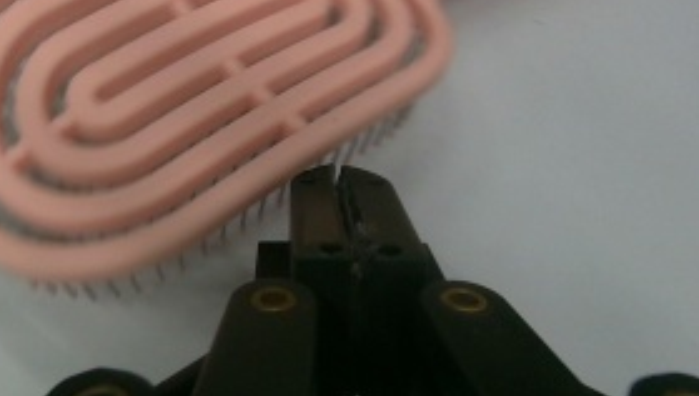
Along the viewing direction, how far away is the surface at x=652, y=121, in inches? 7.2
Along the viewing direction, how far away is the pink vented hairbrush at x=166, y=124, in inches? 4.2
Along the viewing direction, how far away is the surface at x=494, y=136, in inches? 6.4
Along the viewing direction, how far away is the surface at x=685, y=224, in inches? 6.8
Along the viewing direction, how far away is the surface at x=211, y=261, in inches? 4.9
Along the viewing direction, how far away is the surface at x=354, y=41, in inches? 4.9
